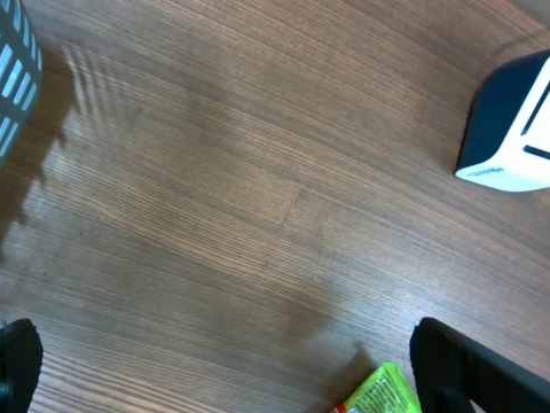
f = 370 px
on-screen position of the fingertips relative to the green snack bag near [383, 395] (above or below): Above
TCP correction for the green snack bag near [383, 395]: Right: 15.1 cm, down: 24.8 cm
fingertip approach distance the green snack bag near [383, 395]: 17.1 cm
